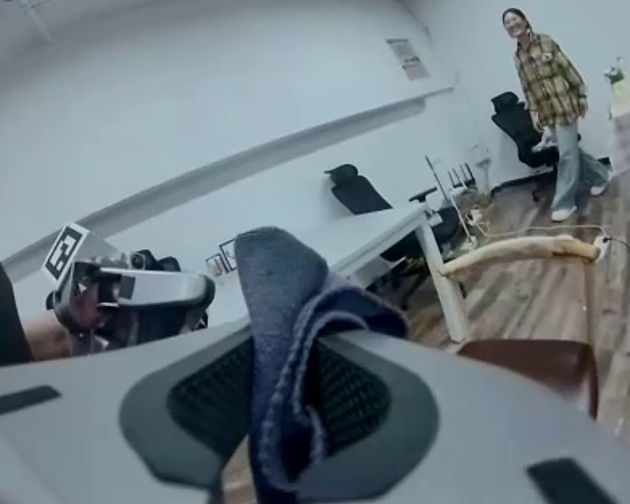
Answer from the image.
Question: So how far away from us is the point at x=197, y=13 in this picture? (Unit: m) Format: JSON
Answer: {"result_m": 1.25}

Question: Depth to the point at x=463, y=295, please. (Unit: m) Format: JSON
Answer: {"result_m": 1.50}

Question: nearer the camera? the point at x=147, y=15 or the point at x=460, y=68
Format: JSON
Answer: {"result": "point at x=147, y=15"}

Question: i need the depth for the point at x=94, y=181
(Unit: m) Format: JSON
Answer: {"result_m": 1.12}

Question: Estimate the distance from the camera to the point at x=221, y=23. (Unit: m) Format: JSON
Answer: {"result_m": 1.35}

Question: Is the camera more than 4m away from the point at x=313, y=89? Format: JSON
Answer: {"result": false}

